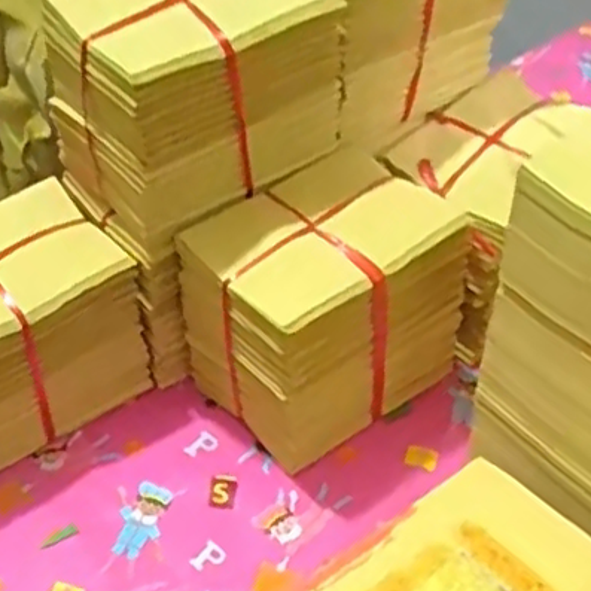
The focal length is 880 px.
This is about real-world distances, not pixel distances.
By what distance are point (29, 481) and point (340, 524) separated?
8.56 inches

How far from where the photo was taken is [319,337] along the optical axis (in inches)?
20.89

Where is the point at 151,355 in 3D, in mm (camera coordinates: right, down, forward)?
(-106, 44, 635)

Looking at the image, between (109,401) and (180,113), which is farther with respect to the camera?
(109,401)

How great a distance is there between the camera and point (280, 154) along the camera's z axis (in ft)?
1.952

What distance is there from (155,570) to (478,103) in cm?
42.5

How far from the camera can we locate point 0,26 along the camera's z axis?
146.5 cm

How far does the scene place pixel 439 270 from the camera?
1.917ft

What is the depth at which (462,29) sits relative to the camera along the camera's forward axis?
2.131ft

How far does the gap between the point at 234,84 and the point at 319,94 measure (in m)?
0.074

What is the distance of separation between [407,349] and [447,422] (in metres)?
0.069

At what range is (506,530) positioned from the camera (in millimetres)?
498

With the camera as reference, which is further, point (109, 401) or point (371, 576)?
point (109, 401)

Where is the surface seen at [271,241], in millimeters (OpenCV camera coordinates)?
(-16, -34, 560)

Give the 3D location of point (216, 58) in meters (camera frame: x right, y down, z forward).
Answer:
(-0.046, -0.136, 0.511)

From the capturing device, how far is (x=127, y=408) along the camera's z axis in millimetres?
645

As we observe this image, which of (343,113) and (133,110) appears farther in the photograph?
(343,113)

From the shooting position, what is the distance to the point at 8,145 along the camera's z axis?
5.094 ft

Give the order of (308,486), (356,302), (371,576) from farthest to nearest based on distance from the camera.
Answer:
(308,486)
(356,302)
(371,576)

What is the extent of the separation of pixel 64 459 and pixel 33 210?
7.17 inches

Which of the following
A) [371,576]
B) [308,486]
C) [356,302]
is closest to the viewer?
[371,576]

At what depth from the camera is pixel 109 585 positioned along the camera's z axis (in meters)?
0.539

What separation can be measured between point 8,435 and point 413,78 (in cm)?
38.2
